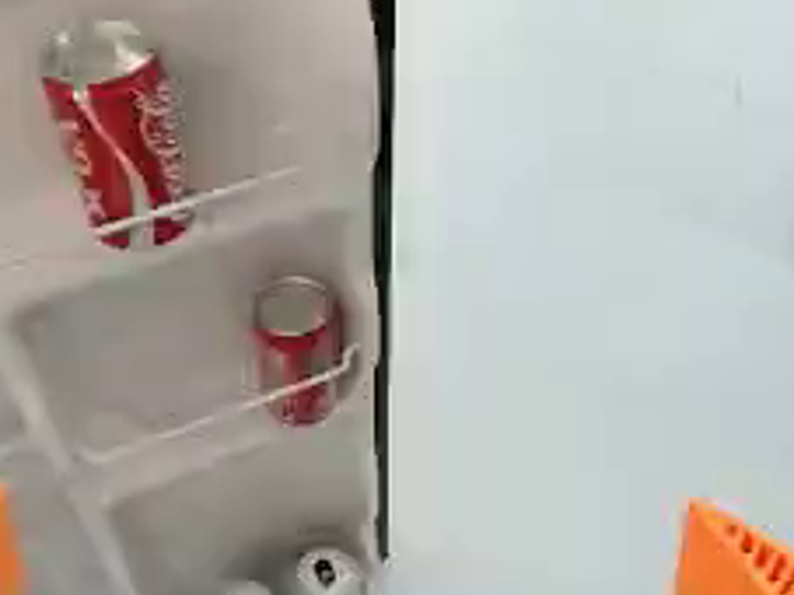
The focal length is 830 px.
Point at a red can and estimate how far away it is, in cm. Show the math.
Location: (110, 99)
Edges: (85, 25), (162, 243)
Apparent span = √((162 - 85)² + (243 - 25)²) = 231 px
Actual span ≈ 11.5 cm
Depth = focal length · actual span / apparent span = 830 · 11.5 / 231 = 41.3 cm
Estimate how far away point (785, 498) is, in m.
1.02
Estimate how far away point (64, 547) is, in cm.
61.2
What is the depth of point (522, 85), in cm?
165.0
